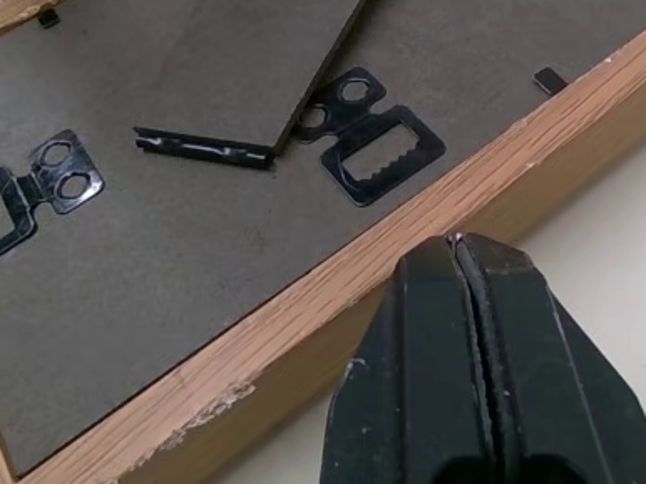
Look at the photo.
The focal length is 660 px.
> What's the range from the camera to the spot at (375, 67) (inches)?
~5.2 inches.
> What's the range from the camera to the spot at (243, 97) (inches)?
~5.1 inches.
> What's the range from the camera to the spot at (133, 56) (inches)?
~5.9 inches.
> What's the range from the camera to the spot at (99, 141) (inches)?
~5.4 inches.
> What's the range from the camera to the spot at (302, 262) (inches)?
~4.4 inches.
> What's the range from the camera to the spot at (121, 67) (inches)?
~5.8 inches.
